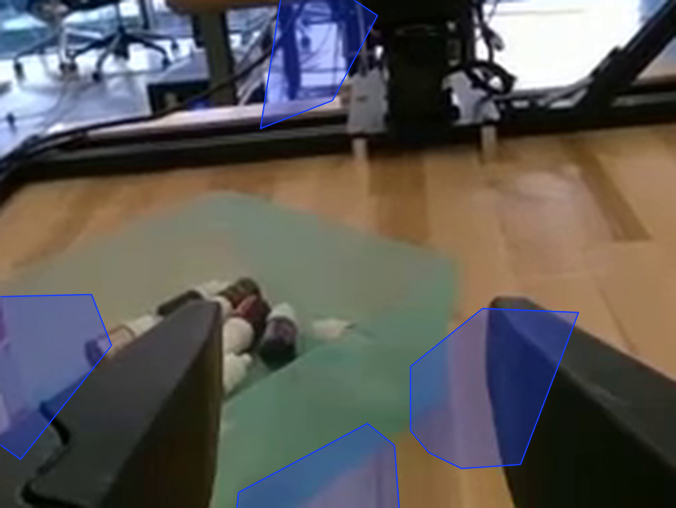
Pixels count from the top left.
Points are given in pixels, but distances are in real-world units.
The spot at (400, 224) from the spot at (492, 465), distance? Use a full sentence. A string stretched from the spot at (400, 224) to the spot at (492, 465) would measure 0.26 m.
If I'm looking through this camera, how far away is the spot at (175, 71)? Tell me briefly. The camera depth at the spot at (175, 71) is 2.95 m.
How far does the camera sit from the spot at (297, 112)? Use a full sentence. The camera is separated from the spot at (297, 112) by 0.84 m.
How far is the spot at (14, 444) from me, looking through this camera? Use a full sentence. The spot at (14, 444) appears at a camera distance of 0.07 m.
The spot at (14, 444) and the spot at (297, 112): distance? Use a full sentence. The distance separating the spot at (14, 444) and the spot at (297, 112) is roughly 0.78 m.
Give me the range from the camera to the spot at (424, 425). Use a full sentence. The range from the camera to the spot at (424, 425) is 0.40 m.
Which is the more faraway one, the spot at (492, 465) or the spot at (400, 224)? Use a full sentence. Of the two, the spot at (492, 465) and the spot at (400, 224), the farther is the spot at (400, 224).
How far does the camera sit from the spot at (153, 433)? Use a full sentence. The z-distance from the camera to the spot at (153, 433) is 0.07 m.
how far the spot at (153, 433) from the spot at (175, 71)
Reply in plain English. Straight-line distance, the spot at (153, 433) to the spot at (175, 71): 3.00 m.
